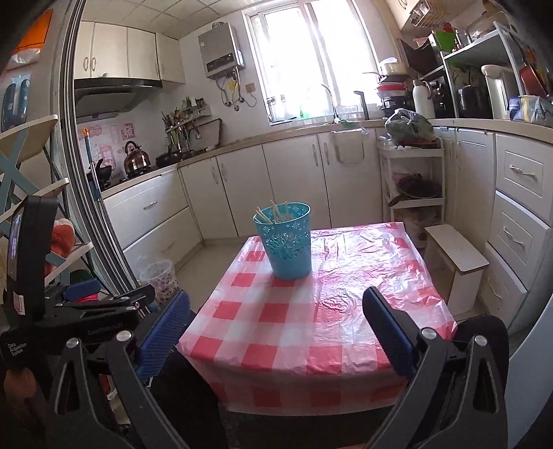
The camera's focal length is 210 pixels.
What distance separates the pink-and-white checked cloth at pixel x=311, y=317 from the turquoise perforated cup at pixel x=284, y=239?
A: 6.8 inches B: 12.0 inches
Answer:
A
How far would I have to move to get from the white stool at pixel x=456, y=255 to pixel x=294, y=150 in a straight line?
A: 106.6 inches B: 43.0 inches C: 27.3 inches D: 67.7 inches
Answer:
B
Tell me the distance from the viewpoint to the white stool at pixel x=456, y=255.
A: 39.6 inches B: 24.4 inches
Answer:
B
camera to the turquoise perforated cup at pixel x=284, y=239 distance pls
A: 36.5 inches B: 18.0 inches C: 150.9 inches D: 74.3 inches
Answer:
B
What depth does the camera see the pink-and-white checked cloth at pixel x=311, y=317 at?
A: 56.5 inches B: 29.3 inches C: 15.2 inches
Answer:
C
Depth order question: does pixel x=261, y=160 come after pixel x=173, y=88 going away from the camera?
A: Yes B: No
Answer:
B
